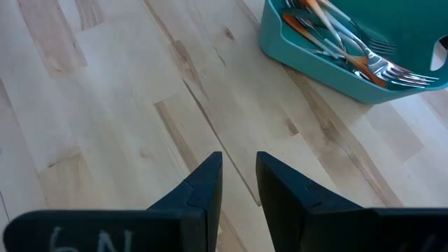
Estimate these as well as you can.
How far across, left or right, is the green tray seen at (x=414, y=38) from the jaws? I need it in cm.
right 23.1

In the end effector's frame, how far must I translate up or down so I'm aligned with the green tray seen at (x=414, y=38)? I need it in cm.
up 5.9

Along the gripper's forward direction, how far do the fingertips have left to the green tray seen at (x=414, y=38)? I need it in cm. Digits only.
21.1

